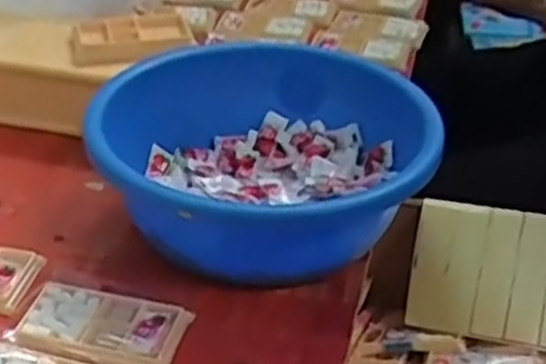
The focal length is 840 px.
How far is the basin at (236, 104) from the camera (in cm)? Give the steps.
Endpoints: (86, 152), (443, 152)
Actual size ~ 33.9 cm
Size in pixels = 443 - 86 = 357 px
Distance = focal length * actual size / size in pixels = 840 * 33.9 / 357 = 79.8 cm
